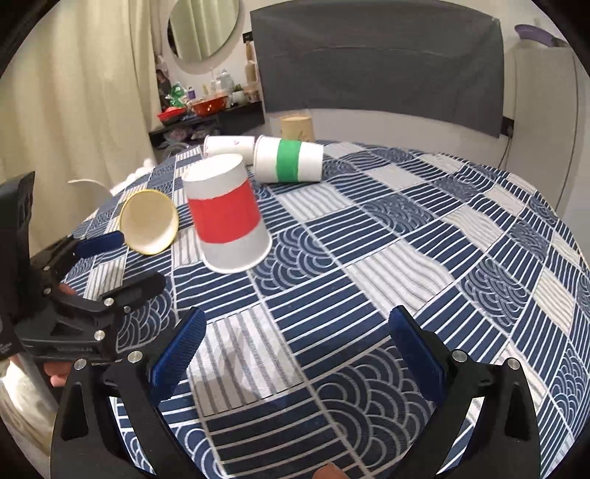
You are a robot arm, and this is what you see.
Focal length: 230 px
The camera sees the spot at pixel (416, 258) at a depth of 19 centimetres.
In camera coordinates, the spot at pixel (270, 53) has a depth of 80 centimetres.
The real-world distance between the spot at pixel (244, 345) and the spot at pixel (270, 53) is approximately 120 centimetres.
